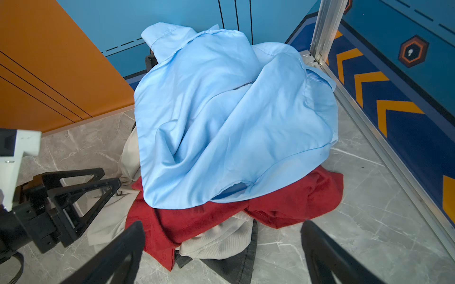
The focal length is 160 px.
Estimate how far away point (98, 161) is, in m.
0.446
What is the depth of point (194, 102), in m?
0.241
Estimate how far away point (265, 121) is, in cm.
26.0
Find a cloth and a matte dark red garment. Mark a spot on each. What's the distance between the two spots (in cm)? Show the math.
Cloth: at (236, 110), depth ~ 23.1 cm
Matte dark red garment: at (166, 227), depth ~ 23.3 cm
Offset across the image ~ 18.9 cm
Depth offset = 23.3 - 23.1 = 0.2 cm
Straight-line distance = sqrt(offset across the image**2 + depth offset**2) = sqrt(18.9**2 + 0.2**2) = 18.9 cm
